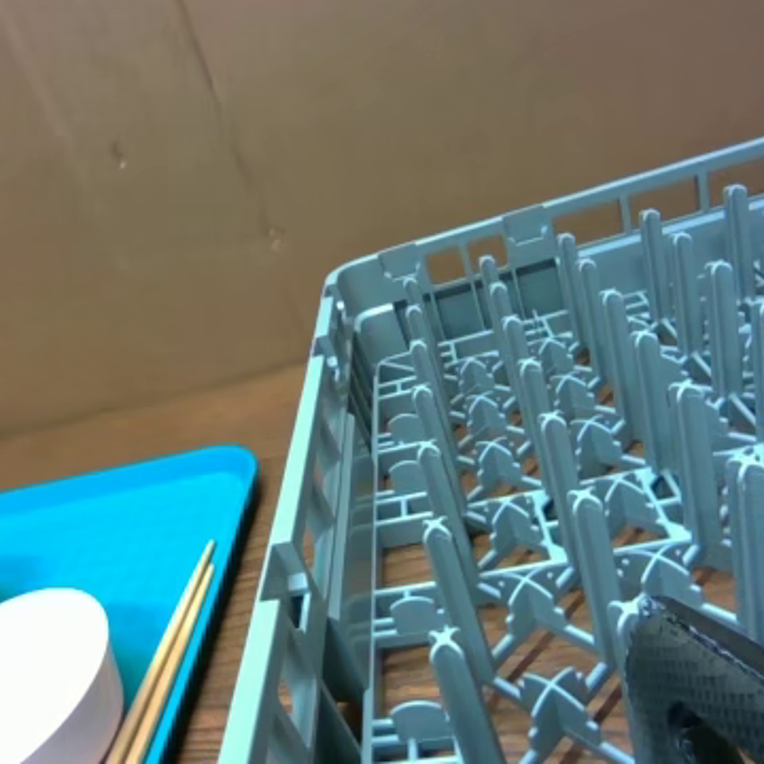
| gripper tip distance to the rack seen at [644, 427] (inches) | 11.6 |
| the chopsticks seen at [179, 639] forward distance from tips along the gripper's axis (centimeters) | 20.5 |
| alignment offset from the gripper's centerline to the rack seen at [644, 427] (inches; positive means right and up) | 6.6, -3.5 |
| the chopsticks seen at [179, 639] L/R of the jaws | left |
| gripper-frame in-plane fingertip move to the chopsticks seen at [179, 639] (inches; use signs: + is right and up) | -2.5, -8.2 |
